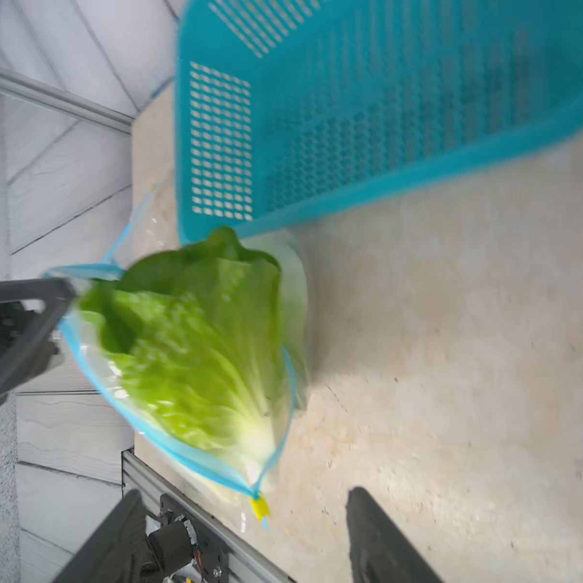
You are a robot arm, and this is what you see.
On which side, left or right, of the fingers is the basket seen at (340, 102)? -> right
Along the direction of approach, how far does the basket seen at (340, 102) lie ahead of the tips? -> 31.6 centimeters
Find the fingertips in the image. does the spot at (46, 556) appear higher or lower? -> lower
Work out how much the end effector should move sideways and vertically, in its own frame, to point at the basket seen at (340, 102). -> right 8.9 centimeters, up 11.5 centimeters
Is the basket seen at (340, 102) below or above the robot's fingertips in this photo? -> above
